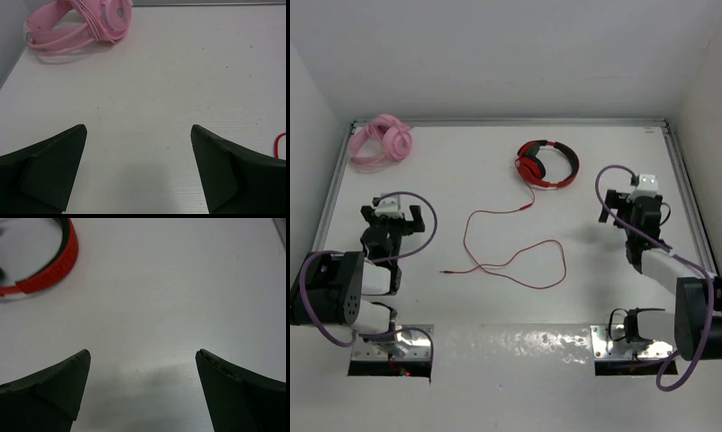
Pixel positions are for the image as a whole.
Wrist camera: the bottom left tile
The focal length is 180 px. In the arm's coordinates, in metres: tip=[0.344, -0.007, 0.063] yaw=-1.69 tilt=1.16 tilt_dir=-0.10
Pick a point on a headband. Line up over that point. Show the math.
Headband: pixel (54, 269)
Spot straight below the gripper: (147, 364)
Error right in the picture ≈ -0.127 m
Error up in the picture ≈ 0.129 m
Picture right, in the arm's axes = (cos(yaw), sin(yaw)) = (cos(-1.69), sin(-1.69)) = (-0.119, -0.993)
Picture up, in the arm's axes = (-sin(yaw), cos(yaw)) = (0.993, -0.119)
Move = error right × picture right + error up × picture up = -0.127 × (-0.119, -0.993) + 0.129 × (0.993, -0.119) = (0.143, 0.111) m
New position = tip + move = (0.344, -0.007) + (0.143, 0.111) = (0.487, 0.104) m
Distance to move = √(0.143² + 0.111²) = 0.181 m
Lined up before the move (within 0.02 m)? 0.181 ≥ 0.02, so no
